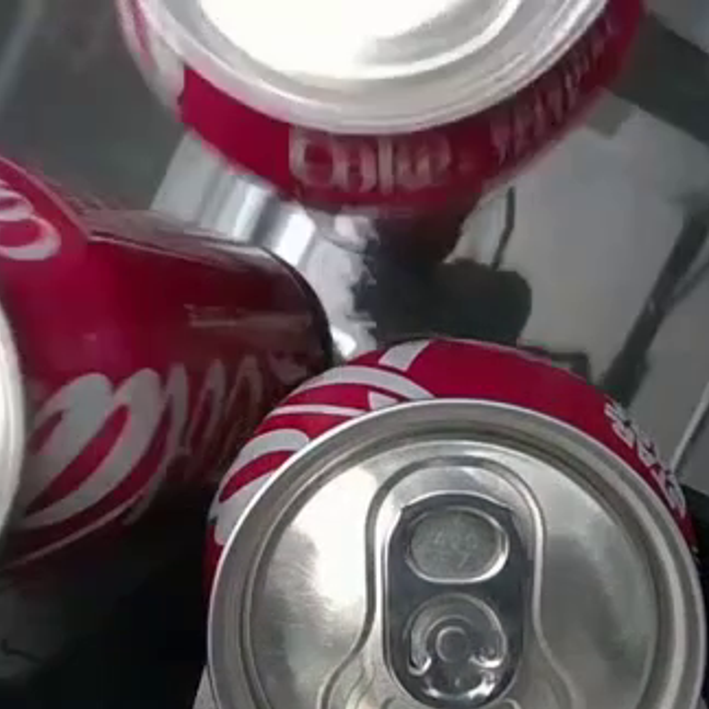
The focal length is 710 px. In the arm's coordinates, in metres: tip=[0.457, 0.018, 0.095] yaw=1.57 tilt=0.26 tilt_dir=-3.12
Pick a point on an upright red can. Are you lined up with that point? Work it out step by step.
Upright red can: pixel (454, 580)
Spot straight below the gripper: (447, 525)
Offset right in the image ≈ -0.002 m
Offset up in the image ≈ 0.004 m
Image right, in the arm's axes = (cos(yaw), sin(yaw)) = (cos(1.57), sin(1.57)) = (0.001, 1.000)
Image up, in the arm's axes = (-sin(yaw), cos(yaw)) = (-1.000, 0.001)
Move = offset right · image right + offset up · image up = -0.002 · (0.001, 1.000) + 0.004 · (-1.000, 0.001) = (-0.004, -0.002) m
Target = tip + move = (0.457, 0.018) + (-0.004, -0.002) = (0.453, 0.016) m
Distance to move = √((-0.004)² + (-0.002)²) = 0.004 m
Lined up (within 0.02 m)? 0.004 < 0.02, so yes
